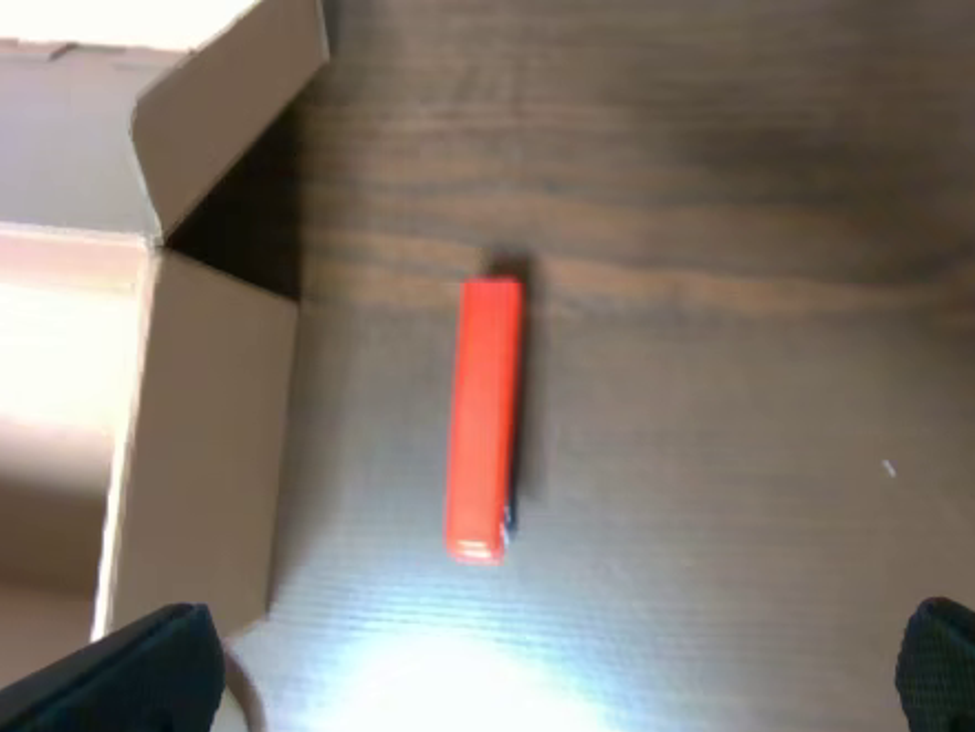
required lateral move for the red utility knife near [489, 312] ... left
tool tip to the box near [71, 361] along axis ... 21.0cm
left/right shift for the box ... 20.9cm to the left
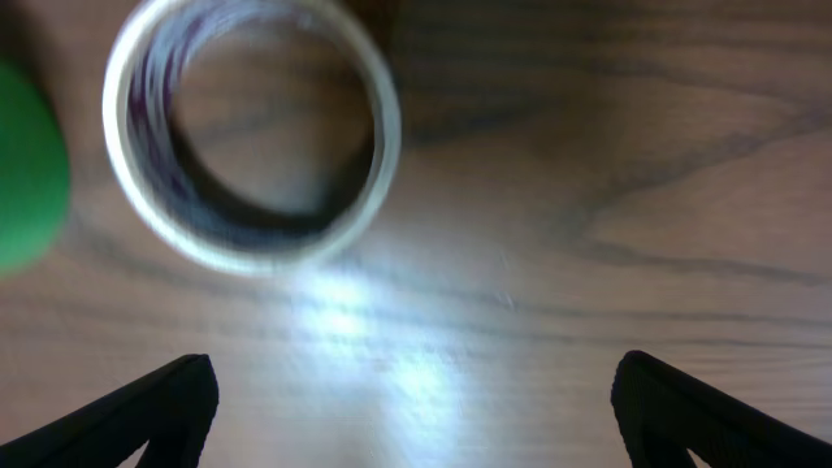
required lateral move for the green roll ... left
tool tip to the green roll along axis ... 6.5cm
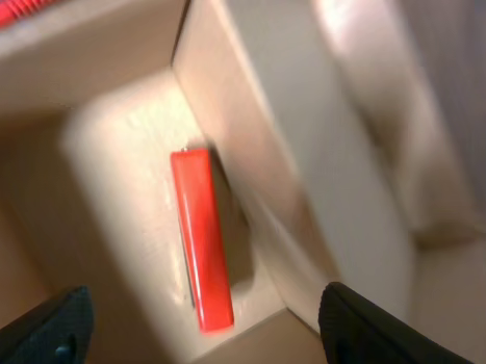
tool tip to the red utility knife near [190, 161] along axis ... 10.0cm
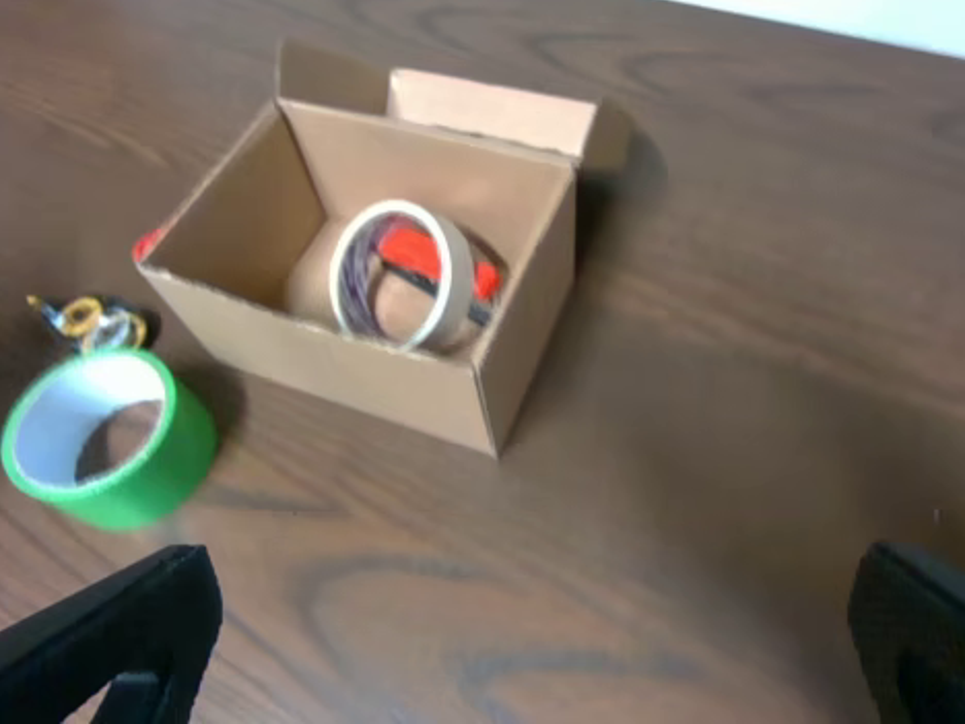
tool tip to the box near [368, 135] along axis ... 34.2cm
